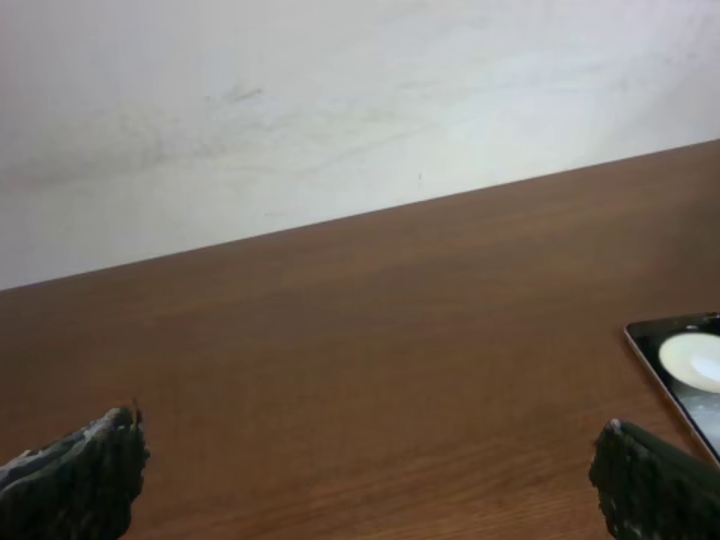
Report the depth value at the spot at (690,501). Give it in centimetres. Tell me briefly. Seen from the camera, the spot at (690,501) lies at a depth of 6.9 centimetres.
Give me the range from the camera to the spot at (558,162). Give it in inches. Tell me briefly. The z-distance from the camera to the spot at (558,162) is 24.6 inches.
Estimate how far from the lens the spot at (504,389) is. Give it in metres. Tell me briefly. In this image, the depth of the spot at (504,389) is roughly 0.329 metres.
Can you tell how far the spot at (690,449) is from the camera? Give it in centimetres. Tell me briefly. The distance from the camera to the spot at (690,449) is 26.3 centimetres.
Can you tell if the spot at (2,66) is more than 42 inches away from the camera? No.
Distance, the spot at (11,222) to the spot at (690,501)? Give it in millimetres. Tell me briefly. From the spot at (11,222) to the spot at (690,501) it is 706 millimetres.
